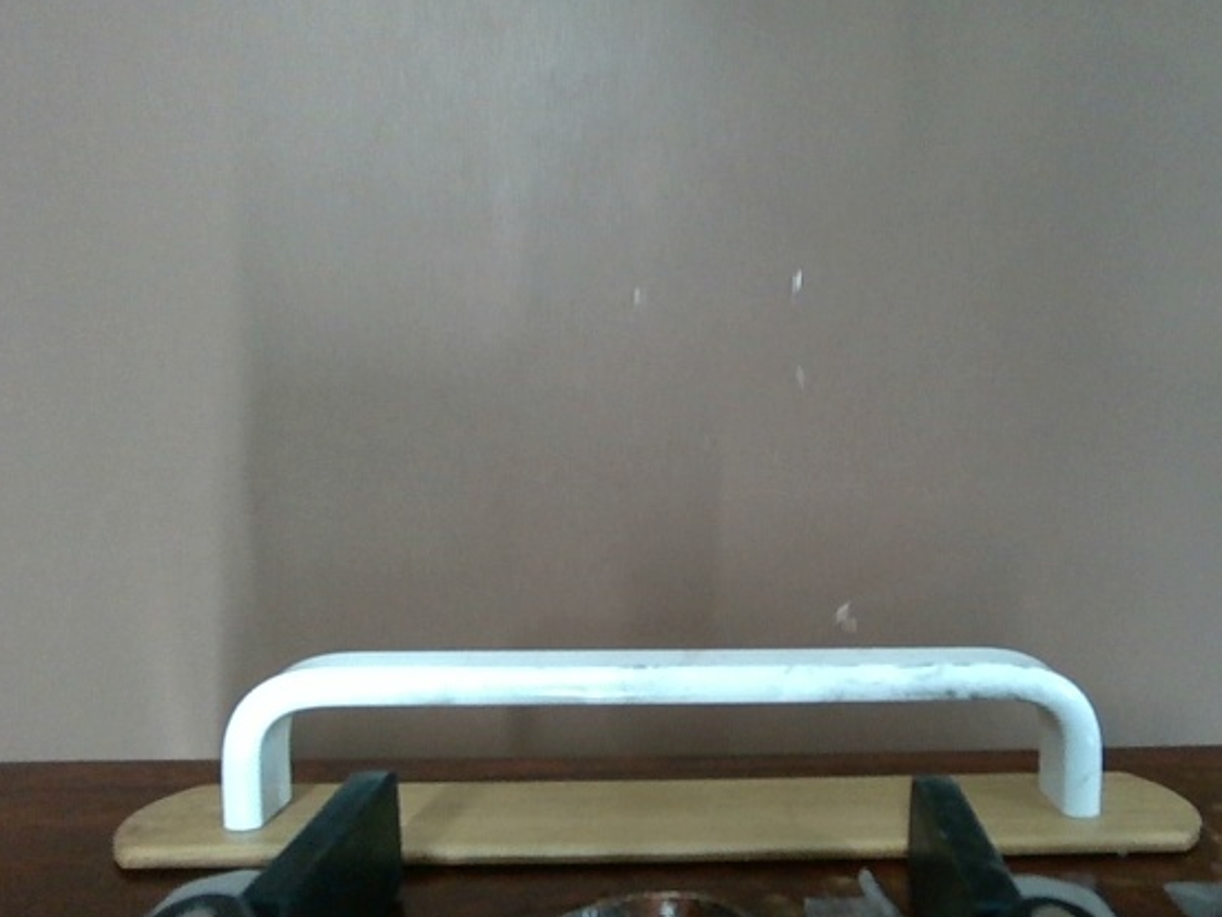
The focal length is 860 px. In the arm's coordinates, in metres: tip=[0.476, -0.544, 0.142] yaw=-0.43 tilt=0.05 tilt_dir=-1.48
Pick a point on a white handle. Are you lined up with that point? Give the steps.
White handle: pixel (764, 676)
Going straight down, the gripper lands at: (673, 616)
Gap right in the picture ≈ 0.023 m
Gap up in the picture ≈ 0.020 m, after correcting for the viewing angle (in raw pixels, the point is below the landing spot)
Picture right, in the arm's axes = (cos(yaw), sin(yaw)) = (cos(-0.43), sin(-0.43)) = (0.909, -0.417)
Picture up, in the arm's axes = (-sin(yaw), cos(yaw)) = (0.417, 0.909)
Move = gap right * picture right + gap up * picture up = 0.023 * (0.909, -0.417) + 0.020 * (0.417, 0.909) = (0.029, 0.009) m
Goal = tip + move = (0.476, -0.544) + (0.029, 0.009) = (0.505, -0.535) m
Distance to move = sqrt(0.029^2 + 0.009^2) = 0.030 m
Lined up (within 0.02 m)? 0.030 >= 0.02, so no
